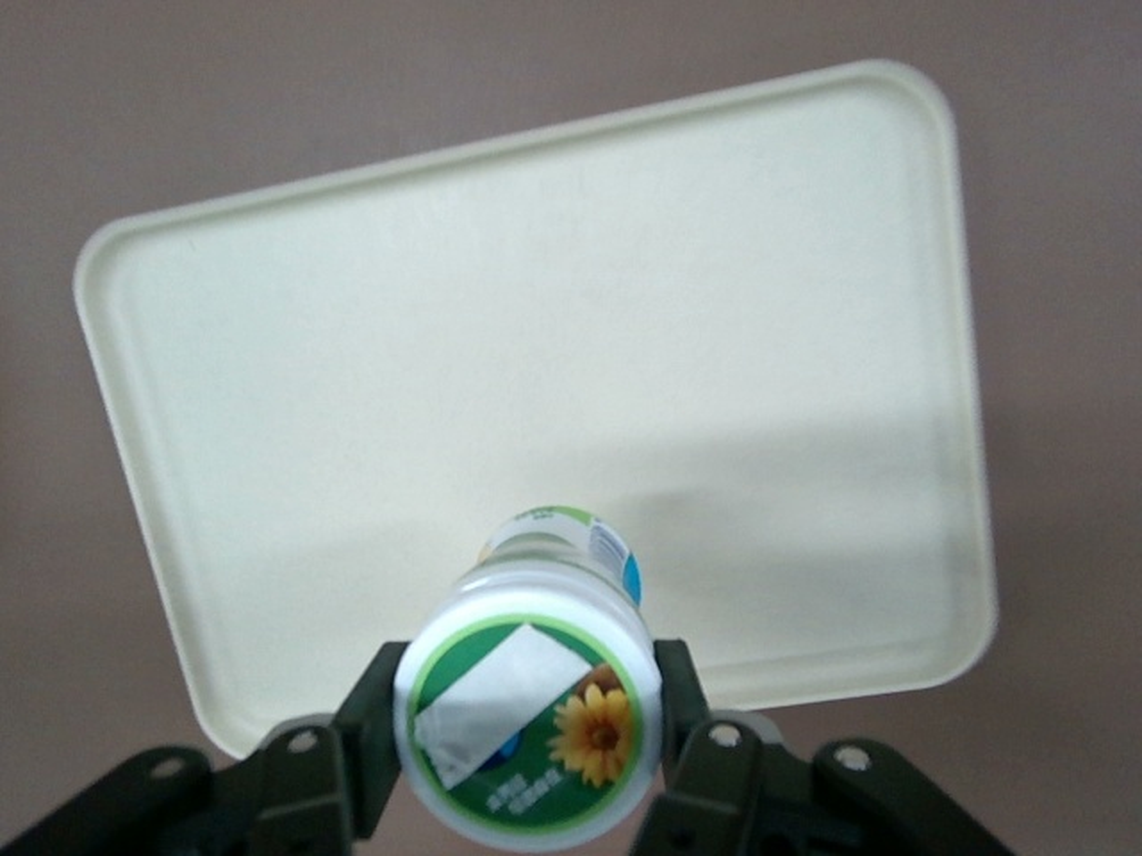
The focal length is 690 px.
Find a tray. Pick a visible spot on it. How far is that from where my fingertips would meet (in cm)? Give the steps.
Where the fingertips would meet: pixel (536, 665), depth ≈ 15.5 cm
Tray: pixel (680, 320), depth ≈ 30.8 cm
Forward = object depth − fingertip depth = 30.8 − 15.5 = 15.3 cm
Right of the fingertips ≈ 5.5 cm
Down from the fingertips ≈ -10.2 cm
Distance = √(forward² + right² + down²) = √(15.3² + 5.5² + (-10.2)²) = 19.2 cm
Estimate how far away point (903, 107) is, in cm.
28.6
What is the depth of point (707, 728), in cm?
10.6
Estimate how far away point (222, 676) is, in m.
0.358
